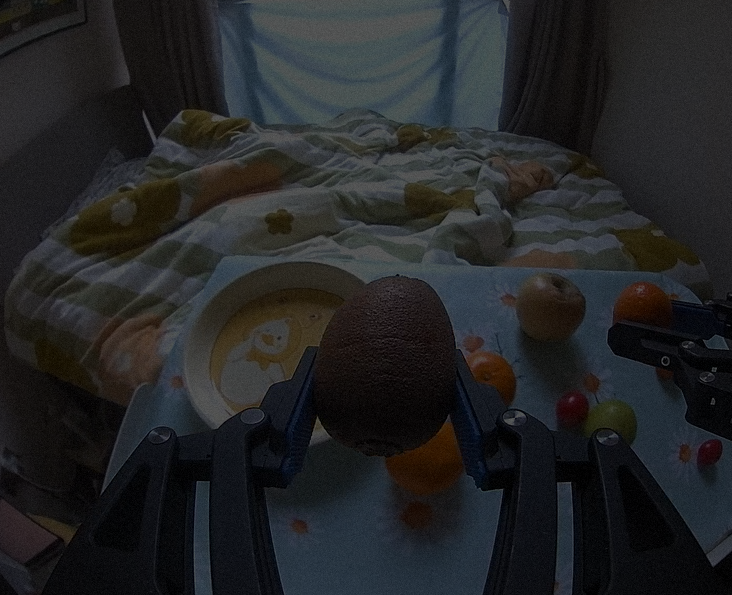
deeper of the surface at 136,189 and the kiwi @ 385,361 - the surface at 136,189
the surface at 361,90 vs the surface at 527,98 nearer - the surface at 527,98
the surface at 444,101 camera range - 128.8 cm
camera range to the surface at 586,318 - 31.1 cm
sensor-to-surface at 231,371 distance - 28.6 cm
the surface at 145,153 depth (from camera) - 114.4 cm
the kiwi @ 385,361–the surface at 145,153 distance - 162.8 cm
